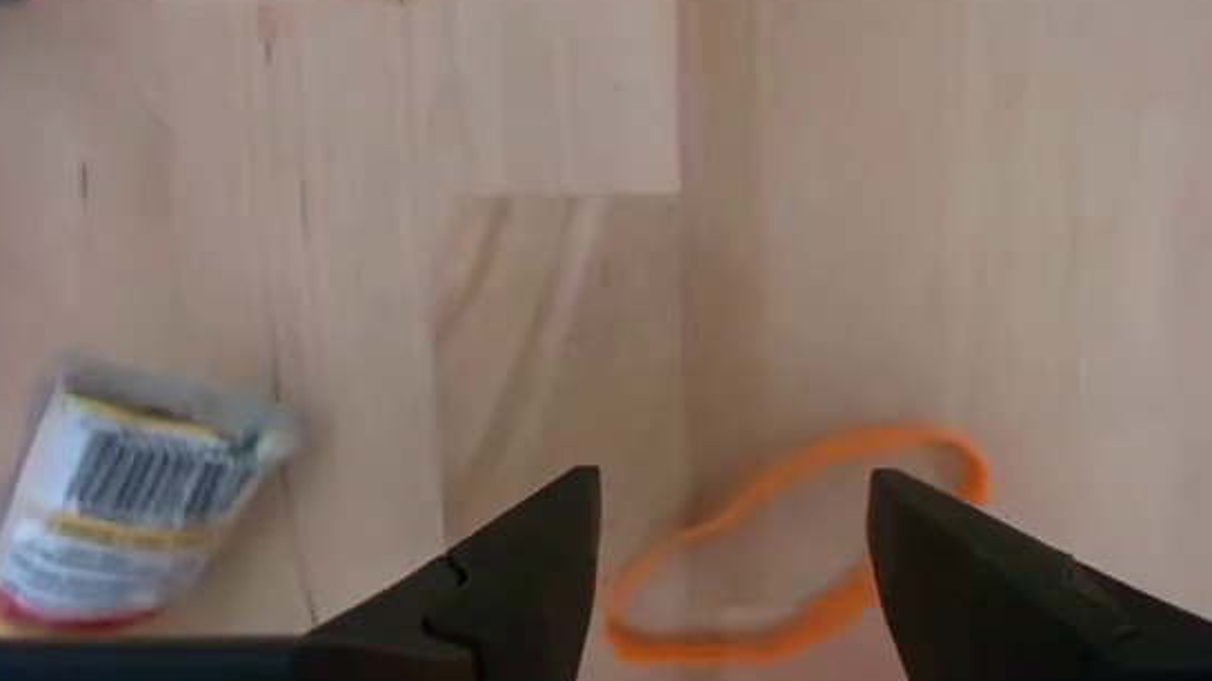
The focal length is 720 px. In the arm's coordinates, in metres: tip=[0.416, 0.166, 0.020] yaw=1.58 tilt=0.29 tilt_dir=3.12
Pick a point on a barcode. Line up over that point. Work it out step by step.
Barcode: pixel (114, 497)
Where the gripper would land: (735, 458)
Gap right in the picture ≈ -0.093 m
Gap up in the picture ≈ 0.000 m
Picture right, in the arm's axes = (cos(yaw), sin(yaw)) = (cos(1.58), sin(1.58)) = (-0.009, 1.000)
Picture up, in the arm's axes = (-sin(yaw), cos(yaw)) = (-1.000, -0.009)
Move = gap right * picture right + gap up * picture up = -0.093 * (-0.009, 1.000) + 0.000 * (-1.000, -0.009) = (0.001, -0.093) m
New position = tip + move = (0.416, 0.166) + (0.001, -0.093) = (0.417, 0.073) m
Length of the move = sqrt(0.001^2 + (-0.093)^2) = 0.093 m
Lined up already (within 0.02 m)? 0.093 >= 0.02, so no
